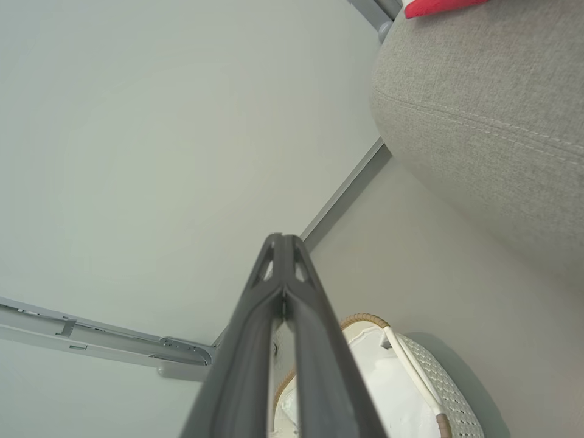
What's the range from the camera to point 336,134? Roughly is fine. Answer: Somewhere near 26 in.
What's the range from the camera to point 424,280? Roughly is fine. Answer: Somewhere near 22 in.
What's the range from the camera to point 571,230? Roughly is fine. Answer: Somewhere near 7 in.
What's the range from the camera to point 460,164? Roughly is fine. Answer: Somewhere near 10 in.
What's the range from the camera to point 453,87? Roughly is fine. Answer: Somewhere near 9 in.
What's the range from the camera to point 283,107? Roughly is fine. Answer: Somewhere near 24 in.
